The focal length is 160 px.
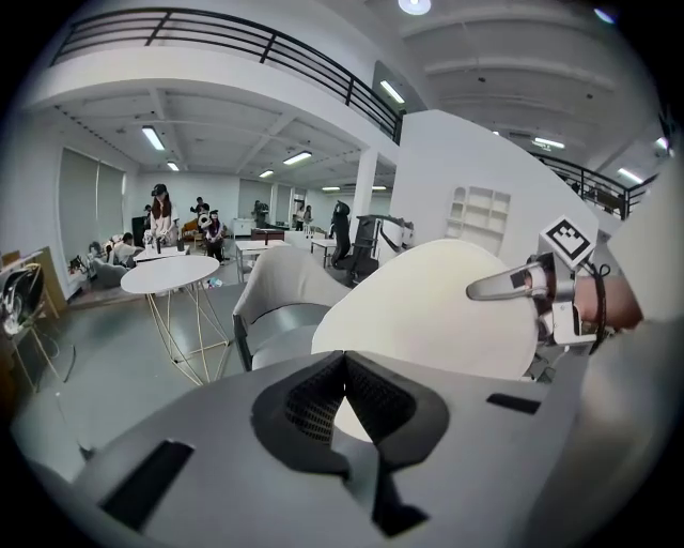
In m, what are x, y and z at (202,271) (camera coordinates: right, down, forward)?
(-0.612, -0.012, 0.582)

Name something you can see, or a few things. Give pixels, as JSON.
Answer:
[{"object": "cushion", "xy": [428, 311]}]

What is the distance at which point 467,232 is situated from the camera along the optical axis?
229.8 centimetres

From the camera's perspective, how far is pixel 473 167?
6.600ft

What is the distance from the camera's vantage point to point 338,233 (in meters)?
1.81

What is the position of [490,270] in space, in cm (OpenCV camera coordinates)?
(21.3, -0.6, 18.4)

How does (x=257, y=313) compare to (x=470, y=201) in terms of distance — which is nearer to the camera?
(x=257, y=313)

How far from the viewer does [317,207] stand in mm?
5173

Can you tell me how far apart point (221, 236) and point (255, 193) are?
2.88 meters

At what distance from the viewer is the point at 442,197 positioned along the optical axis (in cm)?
249.8

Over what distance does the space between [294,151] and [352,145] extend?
4.928 ft

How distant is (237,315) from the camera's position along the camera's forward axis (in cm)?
42.2

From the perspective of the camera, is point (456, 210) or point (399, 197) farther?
point (399, 197)

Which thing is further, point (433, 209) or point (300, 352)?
point (433, 209)

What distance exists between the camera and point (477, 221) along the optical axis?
2.14m

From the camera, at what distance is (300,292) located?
72.6cm

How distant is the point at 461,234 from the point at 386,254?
4.868 ft

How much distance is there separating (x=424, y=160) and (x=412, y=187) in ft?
2.05
